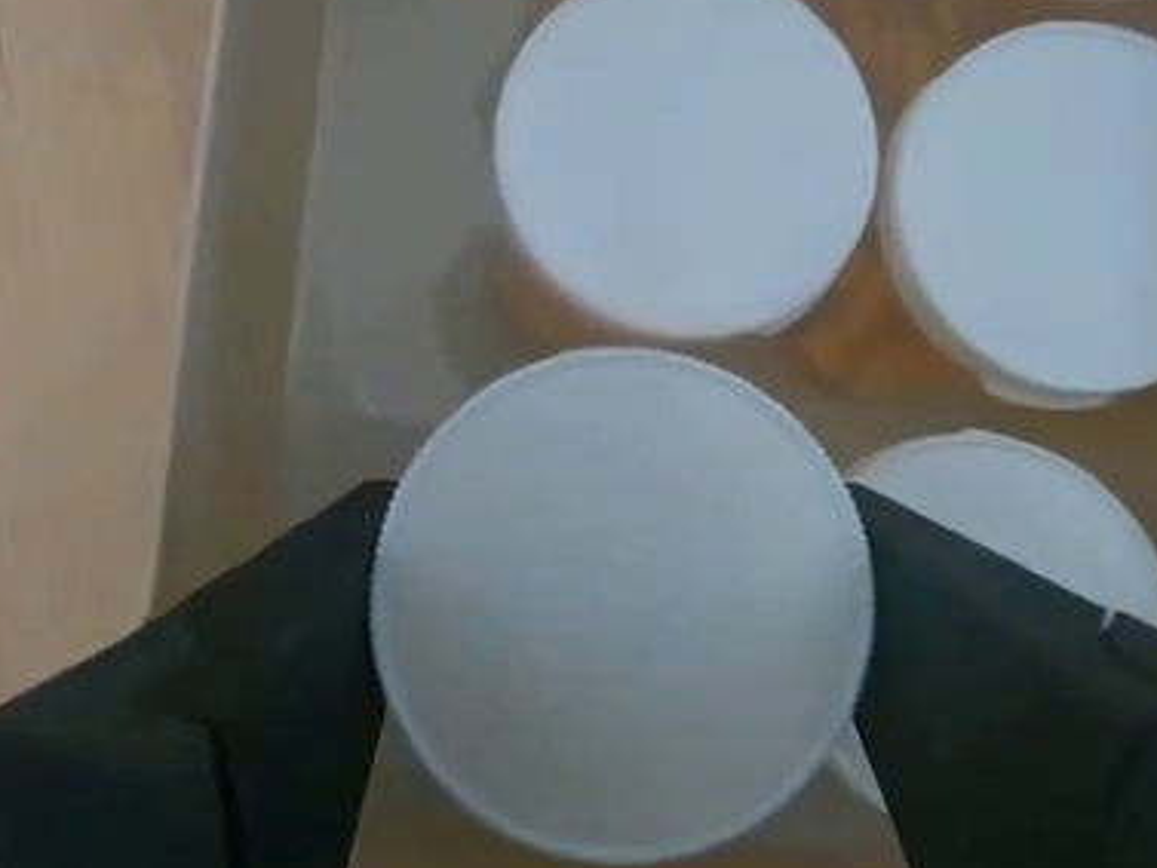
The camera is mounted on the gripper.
Give the depth of the white cap @ x=621, y=565 relative to the camera.
[1] 0.16 m
[2] 0.28 m
[3] 0.05 m
[4] 0.09 m
-> [4]
Not the length, the width: how wide is the white cap @ x=621, y=565?
[1] 0.01 m
[2] 0.02 m
[3] 0.04 m
-> [3]
